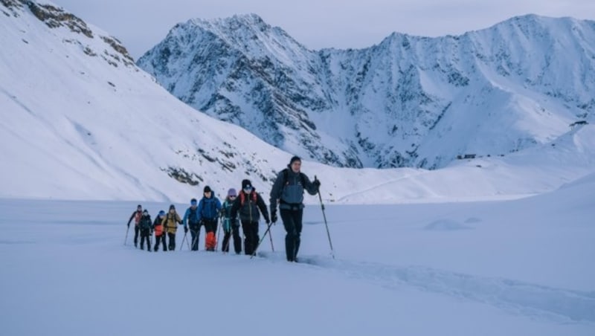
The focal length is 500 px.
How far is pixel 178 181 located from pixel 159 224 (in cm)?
5317

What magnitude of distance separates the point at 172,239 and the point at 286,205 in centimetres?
970

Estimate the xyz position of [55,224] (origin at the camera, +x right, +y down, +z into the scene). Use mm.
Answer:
(-13111, 3041, 27188)

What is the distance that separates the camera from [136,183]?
62.1m

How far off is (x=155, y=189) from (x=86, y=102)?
2299cm

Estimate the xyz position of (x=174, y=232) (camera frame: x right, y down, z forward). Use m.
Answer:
(-4.59, 2.40, 18.73)

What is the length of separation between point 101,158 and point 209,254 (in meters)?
55.8

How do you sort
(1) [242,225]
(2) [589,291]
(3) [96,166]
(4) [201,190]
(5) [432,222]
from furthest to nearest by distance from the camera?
(4) [201,190] > (3) [96,166] > (5) [432,222] > (1) [242,225] > (2) [589,291]

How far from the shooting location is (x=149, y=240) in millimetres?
19438

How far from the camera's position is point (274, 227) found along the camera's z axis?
26.8 metres

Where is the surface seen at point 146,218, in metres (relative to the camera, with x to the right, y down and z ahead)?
(-6.03, 2.00, 20.02)

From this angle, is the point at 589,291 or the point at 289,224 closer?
the point at 589,291

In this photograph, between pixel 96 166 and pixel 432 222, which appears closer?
pixel 432 222

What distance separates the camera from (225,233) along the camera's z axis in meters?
15.2

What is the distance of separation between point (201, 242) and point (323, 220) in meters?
10.8

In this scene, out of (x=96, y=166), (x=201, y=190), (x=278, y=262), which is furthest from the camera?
(x=201, y=190)

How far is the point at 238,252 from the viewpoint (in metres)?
13.8

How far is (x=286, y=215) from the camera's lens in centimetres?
1066

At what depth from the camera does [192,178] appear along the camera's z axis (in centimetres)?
7688

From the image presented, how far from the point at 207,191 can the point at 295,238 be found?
19.2 feet

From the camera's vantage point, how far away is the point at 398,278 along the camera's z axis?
8.23m

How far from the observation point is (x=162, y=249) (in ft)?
70.0

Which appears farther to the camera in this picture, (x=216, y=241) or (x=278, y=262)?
(x=216, y=241)
